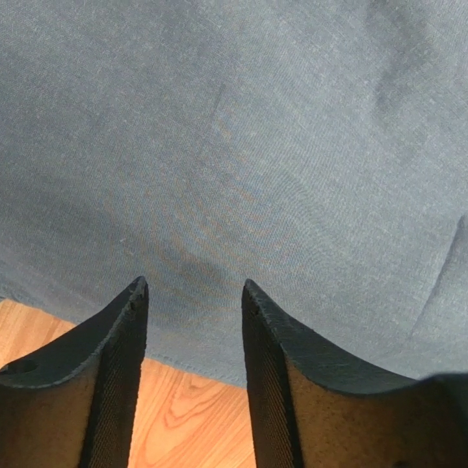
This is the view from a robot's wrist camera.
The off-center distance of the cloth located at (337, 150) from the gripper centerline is 6.1 cm right.
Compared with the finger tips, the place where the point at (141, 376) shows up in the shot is lower.
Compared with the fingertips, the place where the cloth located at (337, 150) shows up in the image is higher.
